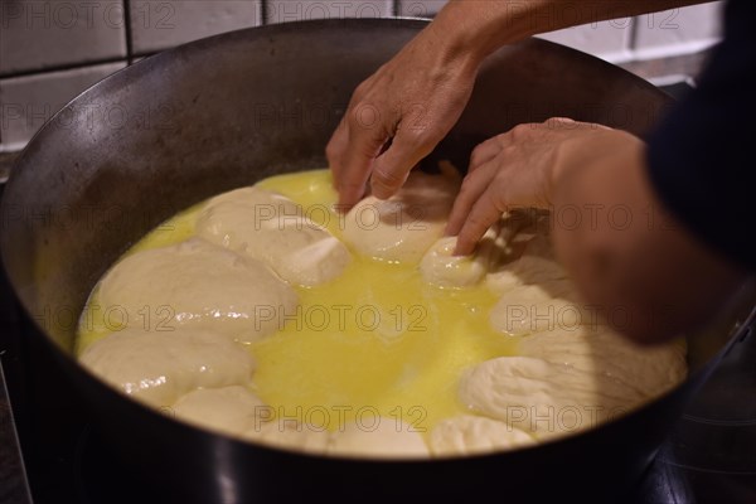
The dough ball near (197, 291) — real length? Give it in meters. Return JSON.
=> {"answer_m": 0.12}
